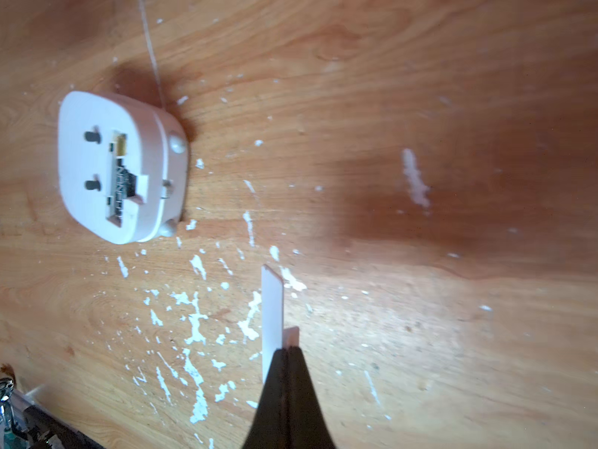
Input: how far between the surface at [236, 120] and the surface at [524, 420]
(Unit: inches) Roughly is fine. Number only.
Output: 9
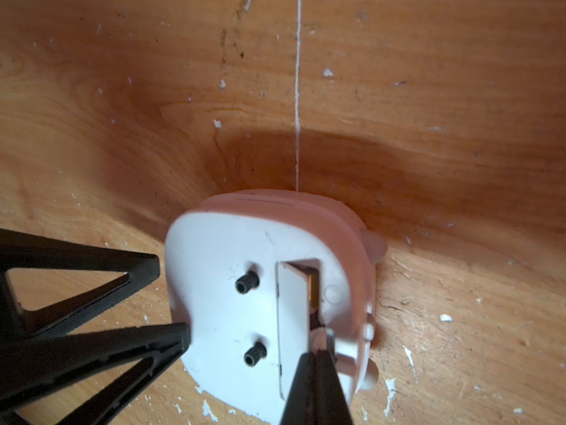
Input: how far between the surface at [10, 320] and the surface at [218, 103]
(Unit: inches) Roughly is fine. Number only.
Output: 5
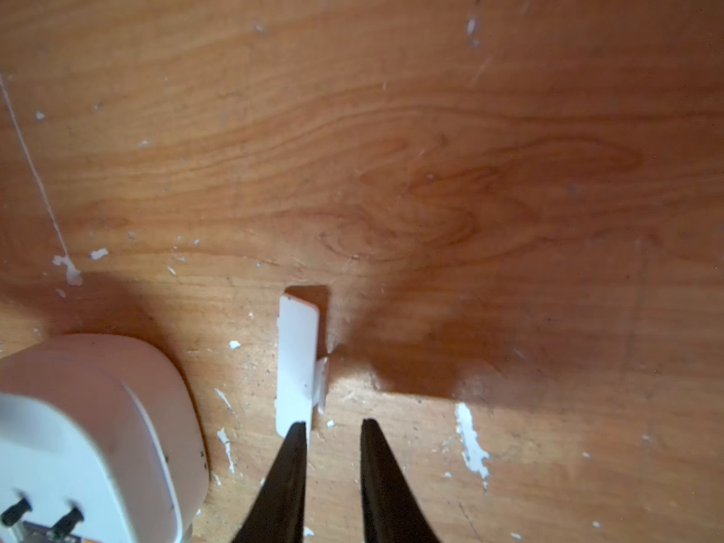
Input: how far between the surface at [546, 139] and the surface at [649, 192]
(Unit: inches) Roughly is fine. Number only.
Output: 1
